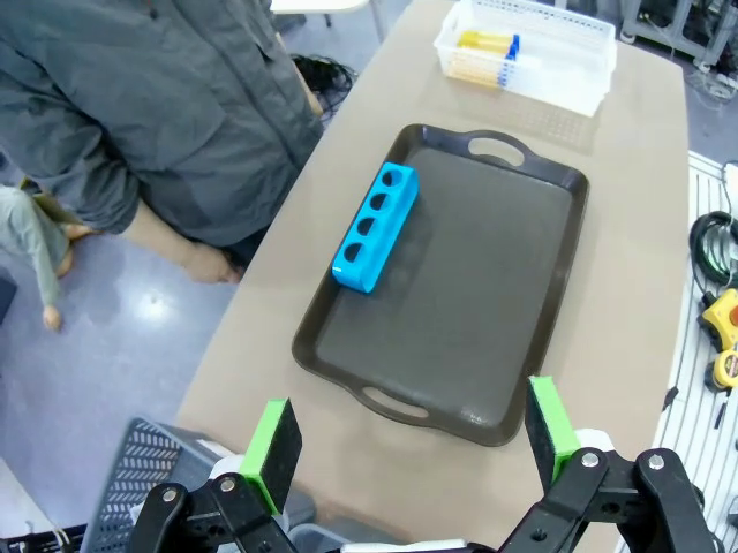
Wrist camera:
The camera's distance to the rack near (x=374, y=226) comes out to 50.9 centimeters.
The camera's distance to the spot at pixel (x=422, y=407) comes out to 47.5 centimeters.
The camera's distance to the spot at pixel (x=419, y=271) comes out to 53.7 centimeters.
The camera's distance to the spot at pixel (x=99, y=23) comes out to 34.4 centimeters.
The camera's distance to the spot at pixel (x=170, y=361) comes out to 156.5 centimeters.
